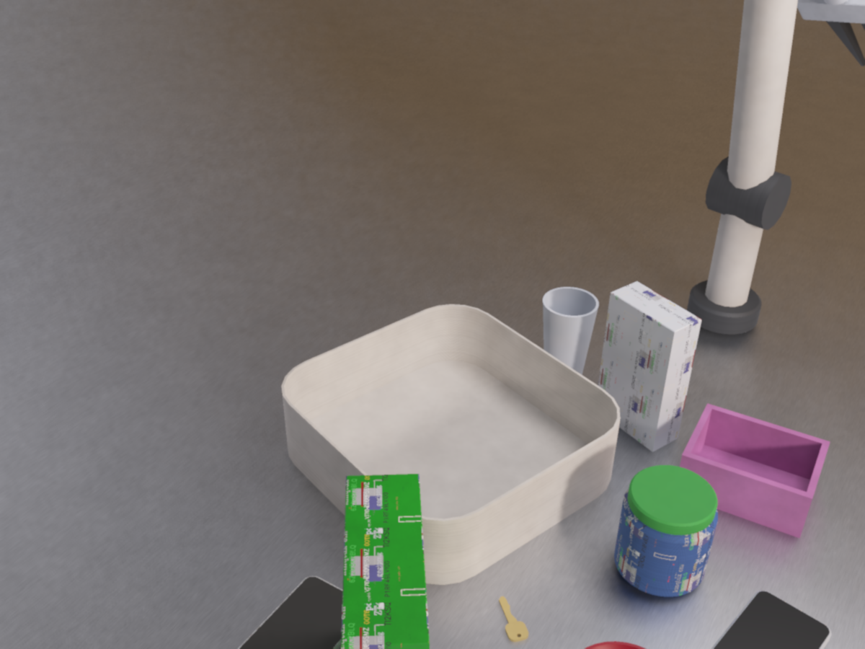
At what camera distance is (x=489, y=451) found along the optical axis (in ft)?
3.615

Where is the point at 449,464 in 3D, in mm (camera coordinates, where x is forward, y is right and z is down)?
(1082, 19, 158)

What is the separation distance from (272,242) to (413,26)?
3.713ft

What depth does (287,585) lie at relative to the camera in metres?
0.941

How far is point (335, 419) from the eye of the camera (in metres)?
1.146

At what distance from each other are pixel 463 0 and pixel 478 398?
5.706 feet

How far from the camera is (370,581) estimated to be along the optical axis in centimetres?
69.2

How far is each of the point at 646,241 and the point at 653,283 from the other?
12.6cm

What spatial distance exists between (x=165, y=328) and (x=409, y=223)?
44.6cm

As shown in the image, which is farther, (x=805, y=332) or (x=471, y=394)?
(x=805, y=332)

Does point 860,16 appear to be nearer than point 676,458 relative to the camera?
No

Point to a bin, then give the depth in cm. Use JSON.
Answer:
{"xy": [455, 431], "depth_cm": 113.0}

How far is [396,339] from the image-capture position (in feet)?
3.859

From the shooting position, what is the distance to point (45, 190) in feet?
5.400

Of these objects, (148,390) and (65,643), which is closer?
(65,643)

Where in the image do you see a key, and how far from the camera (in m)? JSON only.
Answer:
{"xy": [512, 624], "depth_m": 0.902}

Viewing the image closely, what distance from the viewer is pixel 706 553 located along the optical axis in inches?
35.90

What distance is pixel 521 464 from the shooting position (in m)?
1.083

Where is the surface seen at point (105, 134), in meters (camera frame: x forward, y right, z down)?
(1.847, -0.628, -0.365)
